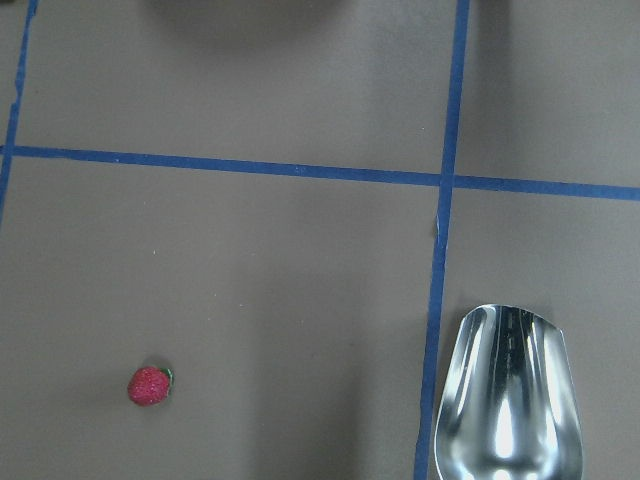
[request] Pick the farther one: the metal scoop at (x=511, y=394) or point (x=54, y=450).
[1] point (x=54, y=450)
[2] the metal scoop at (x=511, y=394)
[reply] 1
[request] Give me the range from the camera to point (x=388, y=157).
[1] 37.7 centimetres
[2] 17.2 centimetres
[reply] 1
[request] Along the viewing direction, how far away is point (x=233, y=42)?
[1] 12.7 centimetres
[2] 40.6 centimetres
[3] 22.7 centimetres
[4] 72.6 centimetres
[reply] 2
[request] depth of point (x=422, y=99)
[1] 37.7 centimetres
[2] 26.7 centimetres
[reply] 1
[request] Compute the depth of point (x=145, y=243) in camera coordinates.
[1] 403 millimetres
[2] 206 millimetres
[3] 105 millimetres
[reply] 1
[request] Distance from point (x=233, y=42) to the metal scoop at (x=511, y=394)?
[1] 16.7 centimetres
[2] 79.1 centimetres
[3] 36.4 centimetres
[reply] 3
